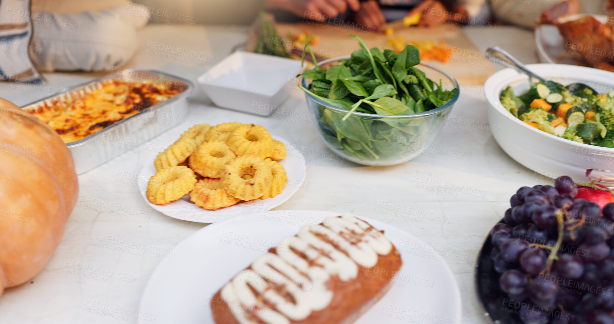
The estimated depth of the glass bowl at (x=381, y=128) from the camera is 26.1 inches.
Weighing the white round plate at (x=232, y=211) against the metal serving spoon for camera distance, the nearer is the white round plate.
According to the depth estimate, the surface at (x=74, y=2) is 40.8 inches from the camera.
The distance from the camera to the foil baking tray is 29.5 inches.
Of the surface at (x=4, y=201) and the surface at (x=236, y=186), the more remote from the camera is the surface at (x=236, y=186).
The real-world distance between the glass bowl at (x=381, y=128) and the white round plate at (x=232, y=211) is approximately 9.0 inches.
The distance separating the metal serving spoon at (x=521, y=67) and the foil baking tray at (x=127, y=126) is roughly 25.2 inches.
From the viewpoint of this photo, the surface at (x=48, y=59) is 39.5 inches away.
